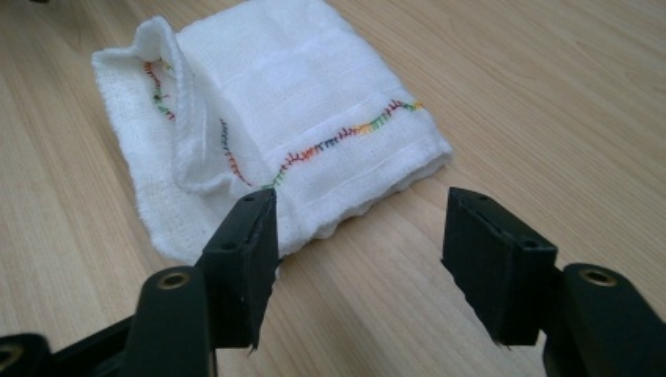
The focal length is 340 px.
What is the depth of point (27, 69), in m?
0.20
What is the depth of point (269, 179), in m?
0.16
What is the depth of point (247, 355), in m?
0.13
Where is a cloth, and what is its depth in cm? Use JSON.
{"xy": [258, 101], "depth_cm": 16.9}
